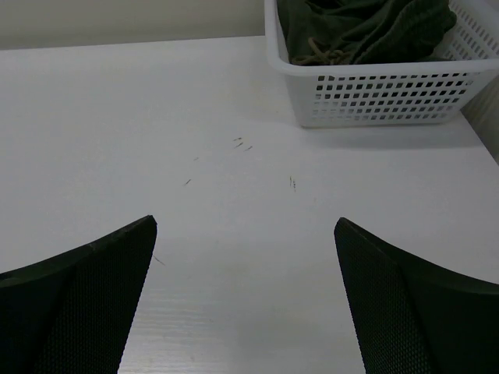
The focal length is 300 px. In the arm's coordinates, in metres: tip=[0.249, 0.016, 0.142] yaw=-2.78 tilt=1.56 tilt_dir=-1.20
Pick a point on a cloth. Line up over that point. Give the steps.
Cloth: pixel (326, 31)
Where the gripper would land: (261, 313)
Offset right in the picture ≈ 0.097 m
Offset up in the picture ≈ 0.362 m
Picture right, in the arm's axes = (cos(yaw), sin(yaw)) = (cos(-2.78), sin(-2.78)) = (-0.935, -0.354)
Picture up, in the arm's axes = (-sin(yaw), cos(yaw)) = (0.354, -0.935)
Move = offset right · picture right + offset up · picture up = 0.097 · (-0.935, -0.354) + 0.362 · (0.354, -0.935) = (0.037, -0.373) m
Target = tip + move = (0.249, 0.016) + (0.037, -0.373) = (0.286, -0.357) m
Length of the move = √(0.037² + (-0.373)²) = 0.375 m
Lined up to begin with (within 0.02 m)? 0.375 ≥ 0.02, so no
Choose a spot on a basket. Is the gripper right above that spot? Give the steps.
Basket: pixel (413, 93)
Where the gripper would land: (261, 313)
Offset right in the picture ≈ 0.170 m
Offset up in the picture ≈ 0.207 m
Picture right, in the arm's axes = (cos(yaw), sin(yaw)) = (cos(-2.78), sin(-2.78)) = (-0.935, -0.354)
Picture up, in the arm's axes = (-sin(yaw), cos(yaw)) = (0.354, -0.935)
Move = offset right · picture right + offset up · picture up = 0.170 · (-0.935, -0.354) + 0.207 · (0.354, -0.935) = (-0.086, -0.254) m
Target = tip + move = (0.249, 0.016) + (-0.086, -0.254) = (0.163, -0.238) m
Length of the move = √((-0.086)² + (-0.254)²) = 0.268 m
Lined up (within 0.02 m)? 0.268 ≥ 0.02, so no
